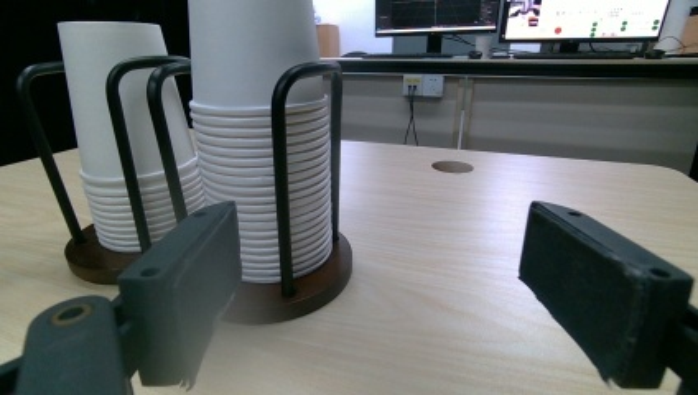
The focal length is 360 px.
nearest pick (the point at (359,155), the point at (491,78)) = point at (359,155)
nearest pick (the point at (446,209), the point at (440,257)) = point at (440,257)
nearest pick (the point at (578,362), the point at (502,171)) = point at (578,362)
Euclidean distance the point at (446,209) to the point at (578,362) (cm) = 17
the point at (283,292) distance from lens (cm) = 19
